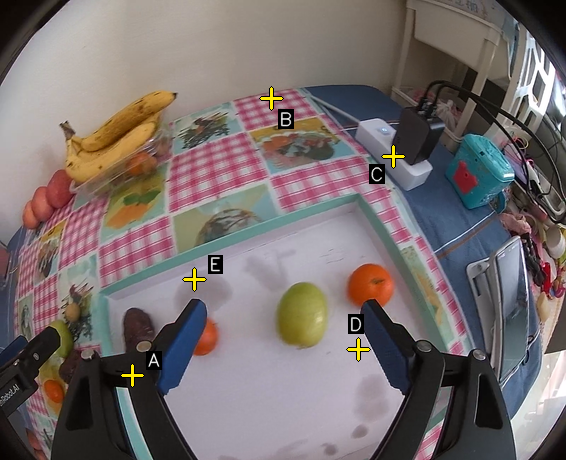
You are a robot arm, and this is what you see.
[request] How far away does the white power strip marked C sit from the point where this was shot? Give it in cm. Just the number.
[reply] 23.0
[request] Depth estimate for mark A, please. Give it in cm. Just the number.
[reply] 5.0
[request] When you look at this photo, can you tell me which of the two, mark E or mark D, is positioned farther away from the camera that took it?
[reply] mark E
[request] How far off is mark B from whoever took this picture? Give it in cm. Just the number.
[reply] 33.8
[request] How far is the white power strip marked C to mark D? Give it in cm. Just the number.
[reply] 22.2
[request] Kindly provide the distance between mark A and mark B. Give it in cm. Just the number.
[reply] 42.5
